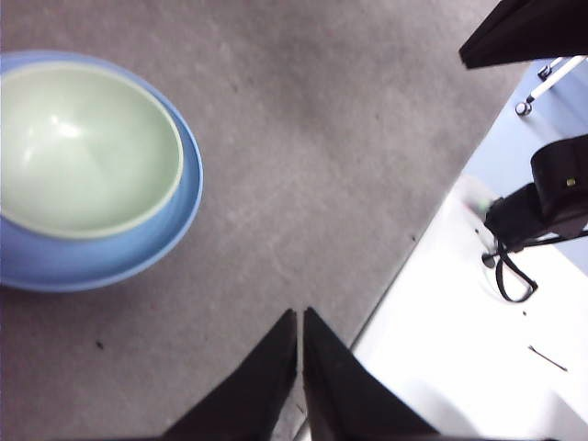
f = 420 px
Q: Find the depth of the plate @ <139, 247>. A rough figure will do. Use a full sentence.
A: The plate @ <139, 247> appears at a camera distance of 0.30 m.
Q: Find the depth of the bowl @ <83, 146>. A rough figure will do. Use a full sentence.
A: The bowl @ <83, 146> appears at a camera distance of 0.31 m.
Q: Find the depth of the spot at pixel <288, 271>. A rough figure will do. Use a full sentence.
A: The spot at pixel <288, 271> appears at a camera distance of 0.38 m.
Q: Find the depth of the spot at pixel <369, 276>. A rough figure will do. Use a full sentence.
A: The spot at pixel <369, 276> appears at a camera distance of 0.42 m.
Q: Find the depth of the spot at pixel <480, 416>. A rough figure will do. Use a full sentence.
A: The spot at pixel <480, 416> appears at a camera distance of 0.40 m.
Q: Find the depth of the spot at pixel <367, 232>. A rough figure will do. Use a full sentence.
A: The spot at pixel <367, 232> appears at a camera distance of 0.44 m.
